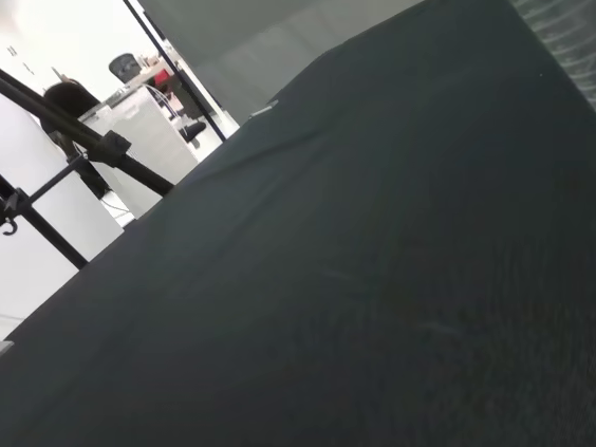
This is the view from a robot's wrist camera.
true distance the surface at [570, 123] to the surface at [138, 93] (feet) ... 9
camera-nearest of the surface at [252, 413] and the surface at [252, 97] ... surface at [252, 413]
nearer item, the surface at [138, 93] vs the surface at [103, 330] ... surface at [103, 330]
